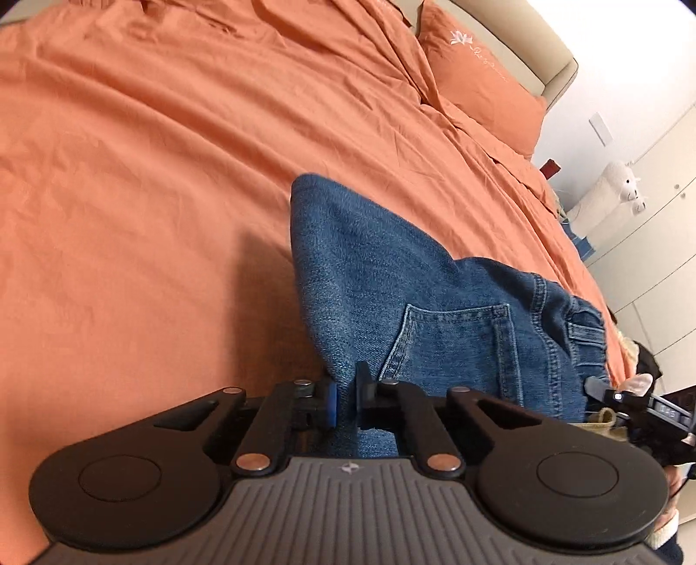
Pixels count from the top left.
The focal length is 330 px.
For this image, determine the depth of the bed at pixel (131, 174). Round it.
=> About 8 inches.
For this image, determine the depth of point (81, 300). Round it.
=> About 6 inches.
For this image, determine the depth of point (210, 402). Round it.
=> About 3 inches.
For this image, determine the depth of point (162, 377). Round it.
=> About 7 inches.
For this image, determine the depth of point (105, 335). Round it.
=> About 6 inches.
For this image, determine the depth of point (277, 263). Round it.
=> About 10 inches.
